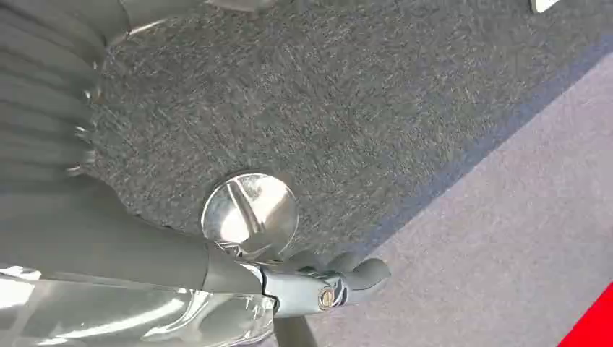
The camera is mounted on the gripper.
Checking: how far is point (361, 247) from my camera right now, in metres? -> It's about 1.503 metres away.
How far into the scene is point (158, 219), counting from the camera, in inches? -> About 43.3 inches from the camera.
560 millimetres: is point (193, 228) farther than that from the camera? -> Yes.
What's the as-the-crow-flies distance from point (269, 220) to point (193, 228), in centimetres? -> The distance is about 29.8 centimetres.
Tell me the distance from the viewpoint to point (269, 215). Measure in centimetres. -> It's about 127.6 centimetres away.
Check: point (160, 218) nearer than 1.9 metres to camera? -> Yes.
